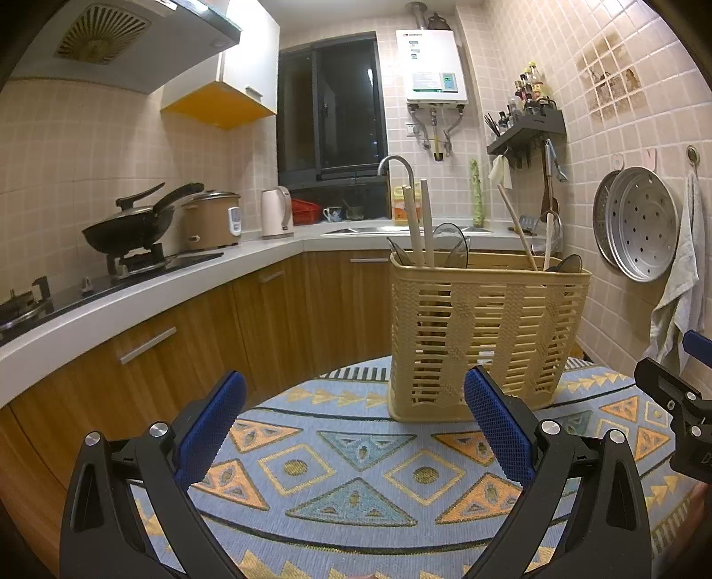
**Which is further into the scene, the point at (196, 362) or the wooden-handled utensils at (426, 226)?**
The point at (196, 362), it's more distant.

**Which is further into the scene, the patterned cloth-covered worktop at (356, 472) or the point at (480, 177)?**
The point at (480, 177), it's more distant.

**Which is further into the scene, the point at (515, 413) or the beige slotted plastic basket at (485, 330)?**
The beige slotted plastic basket at (485, 330), it's more distant.

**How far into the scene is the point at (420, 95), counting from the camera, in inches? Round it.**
I'd estimate 45 inches.

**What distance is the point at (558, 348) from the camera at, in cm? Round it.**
Around 20 centimeters.

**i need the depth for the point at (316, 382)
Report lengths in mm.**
Its depth is about 297 millimeters.

